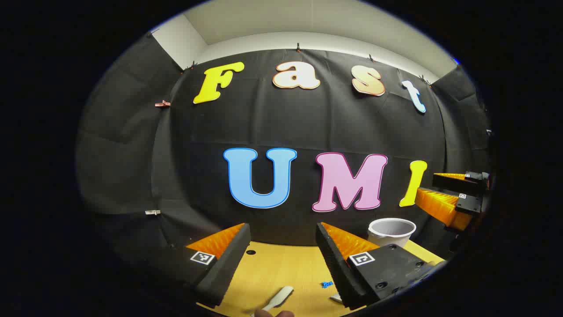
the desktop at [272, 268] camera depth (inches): 18
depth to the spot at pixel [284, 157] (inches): 23
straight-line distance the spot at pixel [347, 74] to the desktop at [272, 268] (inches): 45
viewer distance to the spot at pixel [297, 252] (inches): 24
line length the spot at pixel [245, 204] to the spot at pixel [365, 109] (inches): 31
